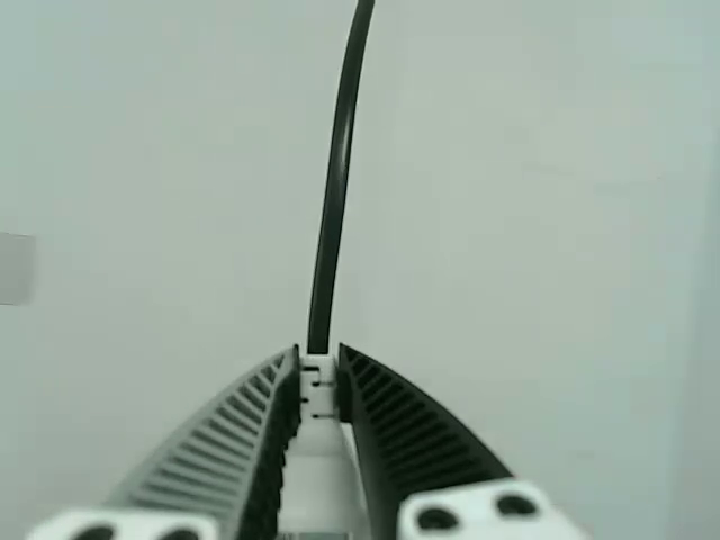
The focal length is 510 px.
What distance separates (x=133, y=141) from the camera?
14.84 inches

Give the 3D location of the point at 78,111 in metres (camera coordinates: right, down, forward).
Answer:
(-0.203, -0.117, 0.371)

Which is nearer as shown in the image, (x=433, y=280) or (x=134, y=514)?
(x=134, y=514)

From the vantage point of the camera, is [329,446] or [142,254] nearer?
[329,446]

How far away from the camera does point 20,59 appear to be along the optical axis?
0.347 metres

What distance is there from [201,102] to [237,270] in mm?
128

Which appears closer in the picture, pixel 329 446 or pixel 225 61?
pixel 329 446

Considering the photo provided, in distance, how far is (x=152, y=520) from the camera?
7.2cm

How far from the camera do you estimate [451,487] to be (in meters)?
0.080

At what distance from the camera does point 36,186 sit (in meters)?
0.366

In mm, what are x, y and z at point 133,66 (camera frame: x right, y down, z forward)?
(-164, -152, 375)

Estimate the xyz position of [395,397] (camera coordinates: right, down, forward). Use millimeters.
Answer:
(8, 26, 104)

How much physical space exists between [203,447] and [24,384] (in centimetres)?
35.8

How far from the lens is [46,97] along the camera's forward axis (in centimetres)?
36.1

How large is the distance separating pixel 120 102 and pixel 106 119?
1.6cm

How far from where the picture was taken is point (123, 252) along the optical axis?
0.378m

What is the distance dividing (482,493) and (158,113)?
0.377m

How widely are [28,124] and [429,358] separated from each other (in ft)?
1.118

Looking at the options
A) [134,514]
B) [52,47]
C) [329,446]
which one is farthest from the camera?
[52,47]

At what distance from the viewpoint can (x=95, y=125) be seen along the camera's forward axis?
37.4cm

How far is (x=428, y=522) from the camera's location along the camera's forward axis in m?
0.073

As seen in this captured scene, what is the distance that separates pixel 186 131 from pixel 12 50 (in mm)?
121

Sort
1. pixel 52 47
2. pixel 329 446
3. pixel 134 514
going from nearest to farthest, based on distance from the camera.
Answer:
pixel 134 514
pixel 329 446
pixel 52 47
